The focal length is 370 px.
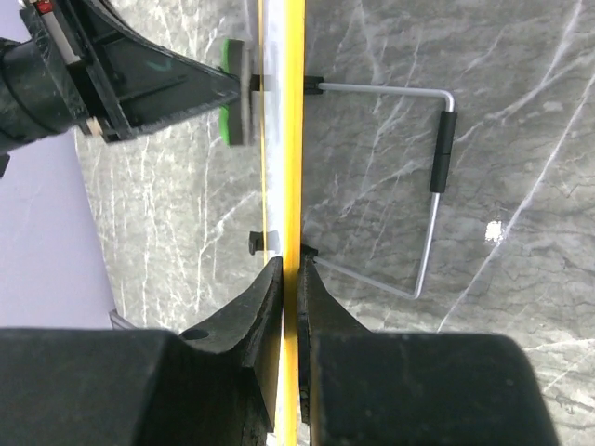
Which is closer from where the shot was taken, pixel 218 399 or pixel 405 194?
pixel 218 399

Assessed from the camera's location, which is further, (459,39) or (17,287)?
(17,287)

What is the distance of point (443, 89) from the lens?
0.753ft

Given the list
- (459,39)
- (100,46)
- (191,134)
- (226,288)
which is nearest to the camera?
(459,39)

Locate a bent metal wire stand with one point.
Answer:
(437, 177)

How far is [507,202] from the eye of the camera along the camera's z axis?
22.5cm

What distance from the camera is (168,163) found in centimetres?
45.8

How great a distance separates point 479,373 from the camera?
0.101 ft

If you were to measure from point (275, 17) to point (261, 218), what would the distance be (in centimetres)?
18.3

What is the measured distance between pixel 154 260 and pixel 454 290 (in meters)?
0.45

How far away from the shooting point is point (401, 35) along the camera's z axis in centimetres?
23.7

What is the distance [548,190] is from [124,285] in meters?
0.69

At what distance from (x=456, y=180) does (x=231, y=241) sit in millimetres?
263

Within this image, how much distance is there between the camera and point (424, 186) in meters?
0.26

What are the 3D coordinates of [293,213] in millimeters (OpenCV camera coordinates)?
(-4, -2, 115)

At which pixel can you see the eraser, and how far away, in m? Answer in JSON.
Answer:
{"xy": [236, 126], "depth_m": 0.266}

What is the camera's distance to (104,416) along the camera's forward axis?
0.03 meters

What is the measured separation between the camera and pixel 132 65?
246 mm

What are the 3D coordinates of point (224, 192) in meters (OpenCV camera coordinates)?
(-0.088, -0.031, 0.401)
